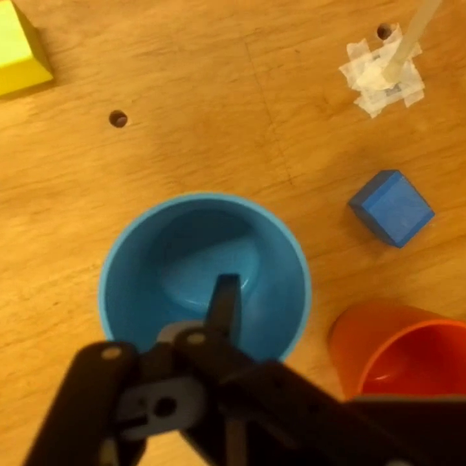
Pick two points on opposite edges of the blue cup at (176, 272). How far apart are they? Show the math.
True size ≈ 7.5 cm
Edges: (103, 266), (310, 283)
Apparent size = √((310 - 103)² + (283 - 266)²) = 208 px
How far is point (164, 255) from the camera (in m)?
0.253
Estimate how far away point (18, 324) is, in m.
0.266
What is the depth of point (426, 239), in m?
0.295
